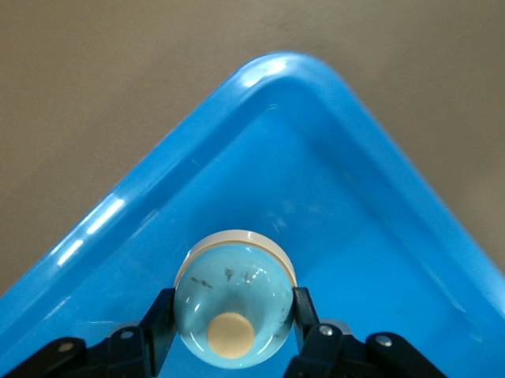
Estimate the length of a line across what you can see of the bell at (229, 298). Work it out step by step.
Actual size: about 5.3 cm
Edges: (174, 293), (292, 304)
Apparent size = sqrt((292 - 174)^2 + (304 - 293)^2) = 119 px
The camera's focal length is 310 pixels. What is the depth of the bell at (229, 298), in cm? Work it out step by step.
Distance from the camera = focal length * actual size / apparent size = 310 * 5.3 / 119 = 13.8 cm
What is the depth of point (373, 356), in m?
0.10
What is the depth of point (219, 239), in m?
0.15
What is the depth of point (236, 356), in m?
0.12
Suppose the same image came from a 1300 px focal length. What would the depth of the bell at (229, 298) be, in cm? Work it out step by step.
Distance from the camera = focal length * actual size / apparent size = 1300 * 5.3 / 119 = 57.9 cm
